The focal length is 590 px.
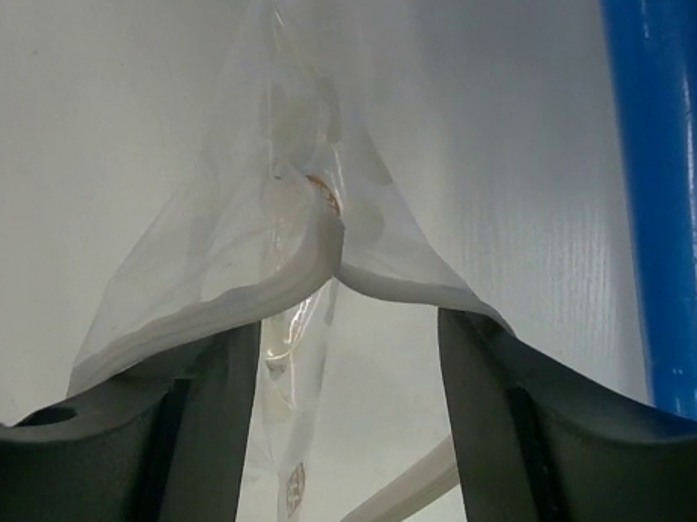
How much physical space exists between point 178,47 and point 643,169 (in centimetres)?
22.0

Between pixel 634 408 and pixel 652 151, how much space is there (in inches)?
2.19

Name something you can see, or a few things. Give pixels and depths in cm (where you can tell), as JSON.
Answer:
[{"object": "zipper", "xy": [303, 272]}, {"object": "tray", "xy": [658, 135], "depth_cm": 10.9}]

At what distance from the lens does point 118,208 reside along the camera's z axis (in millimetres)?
312

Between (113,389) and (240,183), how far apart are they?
0.200m

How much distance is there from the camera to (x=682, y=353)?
125 millimetres

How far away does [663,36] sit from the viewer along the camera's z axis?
10.2cm

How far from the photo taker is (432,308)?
27.7 centimetres

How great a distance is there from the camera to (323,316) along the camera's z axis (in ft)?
0.972

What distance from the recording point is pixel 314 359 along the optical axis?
0.308 metres

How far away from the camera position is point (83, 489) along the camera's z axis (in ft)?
0.184

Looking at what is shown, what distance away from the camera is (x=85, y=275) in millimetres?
337

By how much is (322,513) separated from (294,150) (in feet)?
0.712

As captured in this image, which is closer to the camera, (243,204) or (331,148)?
(331,148)

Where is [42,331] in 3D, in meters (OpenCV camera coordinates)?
(-0.188, 0.043, 0.366)

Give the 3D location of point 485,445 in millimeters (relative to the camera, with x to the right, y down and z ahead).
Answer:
(23, 31, 101)

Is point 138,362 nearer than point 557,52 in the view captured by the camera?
Yes

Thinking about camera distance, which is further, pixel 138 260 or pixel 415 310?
pixel 138 260
